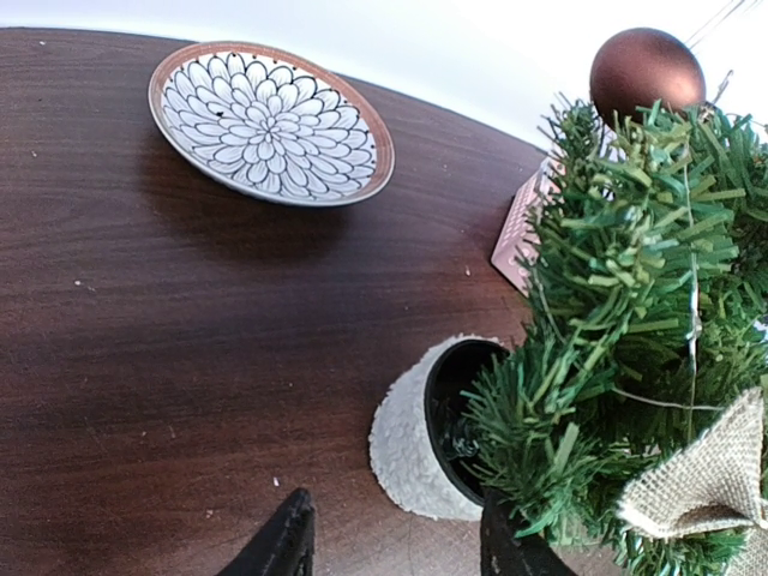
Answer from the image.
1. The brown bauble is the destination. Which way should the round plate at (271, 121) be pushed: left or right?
right
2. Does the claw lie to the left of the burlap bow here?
yes
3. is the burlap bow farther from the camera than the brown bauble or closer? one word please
closer
